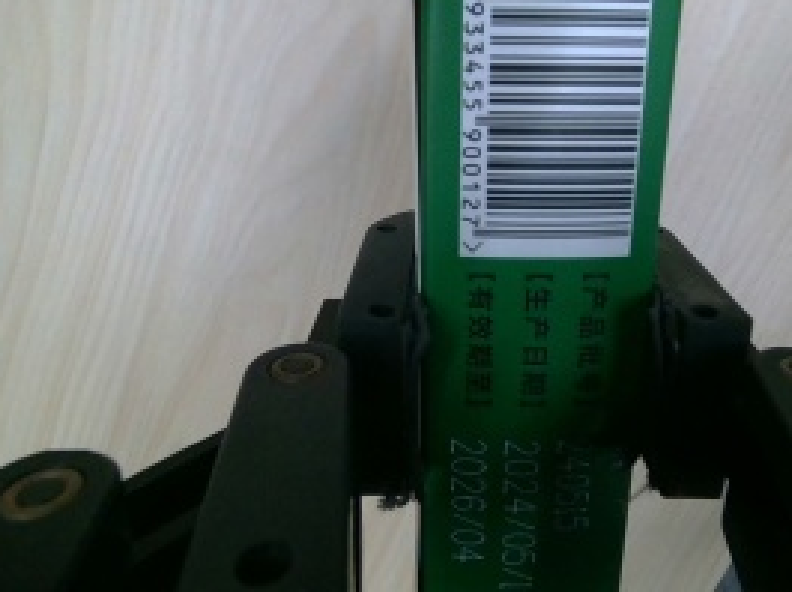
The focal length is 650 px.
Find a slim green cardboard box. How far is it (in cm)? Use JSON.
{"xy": [548, 7], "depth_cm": 7.3}
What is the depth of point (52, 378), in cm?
29.9
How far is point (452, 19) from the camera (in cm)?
7.4
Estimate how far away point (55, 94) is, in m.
0.27
